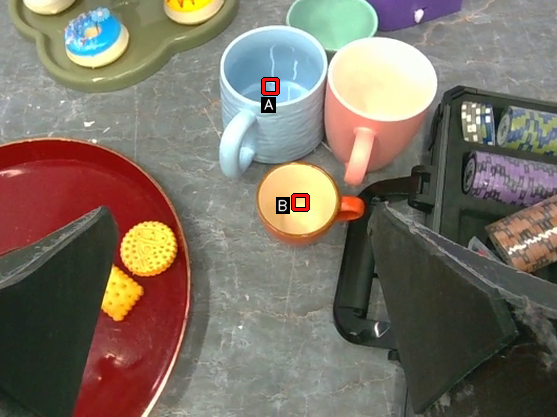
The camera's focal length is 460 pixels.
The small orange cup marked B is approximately 0.065 m in width.
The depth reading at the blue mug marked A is 0.447 m.
